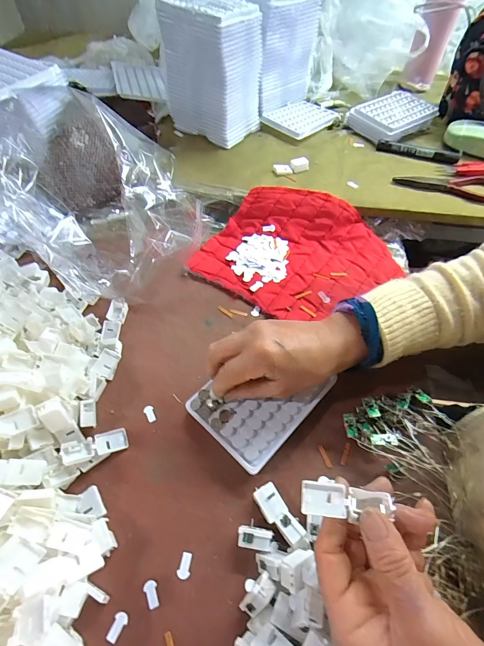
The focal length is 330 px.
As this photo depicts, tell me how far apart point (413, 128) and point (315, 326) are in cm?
48.7

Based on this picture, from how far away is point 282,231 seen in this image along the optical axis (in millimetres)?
471

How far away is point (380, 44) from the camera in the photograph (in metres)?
0.663

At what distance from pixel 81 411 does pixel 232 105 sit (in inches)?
19.64

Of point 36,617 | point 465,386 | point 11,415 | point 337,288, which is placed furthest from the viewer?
point 465,386

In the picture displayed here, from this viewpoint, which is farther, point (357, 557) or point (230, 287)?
point (230, 287)

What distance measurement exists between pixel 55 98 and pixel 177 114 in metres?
0.192

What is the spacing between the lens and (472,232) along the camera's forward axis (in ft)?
1.747

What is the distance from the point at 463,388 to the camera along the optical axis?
966mm

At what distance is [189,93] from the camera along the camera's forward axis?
0.521 m

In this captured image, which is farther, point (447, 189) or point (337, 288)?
point (447, 189)

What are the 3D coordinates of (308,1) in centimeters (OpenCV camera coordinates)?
(11.1, -53.5, 55.6)

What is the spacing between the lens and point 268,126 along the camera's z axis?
0.590 meters

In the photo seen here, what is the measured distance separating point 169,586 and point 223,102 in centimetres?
60.9

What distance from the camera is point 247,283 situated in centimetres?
42.4

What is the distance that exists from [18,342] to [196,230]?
229 millimetres

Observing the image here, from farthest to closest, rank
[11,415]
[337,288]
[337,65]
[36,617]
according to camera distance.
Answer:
[337,65] > [337,288] > [11,415] > [36,617]

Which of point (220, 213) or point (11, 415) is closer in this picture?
point (11, 415)

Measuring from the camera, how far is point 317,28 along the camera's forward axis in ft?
2.030

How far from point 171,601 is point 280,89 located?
76.5 cm

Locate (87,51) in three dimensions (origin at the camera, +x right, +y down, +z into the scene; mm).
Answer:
(-332, -585, 729)

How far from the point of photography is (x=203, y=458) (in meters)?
0.304

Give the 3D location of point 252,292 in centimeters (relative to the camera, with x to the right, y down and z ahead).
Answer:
(1.4, -3.8, 41.7)
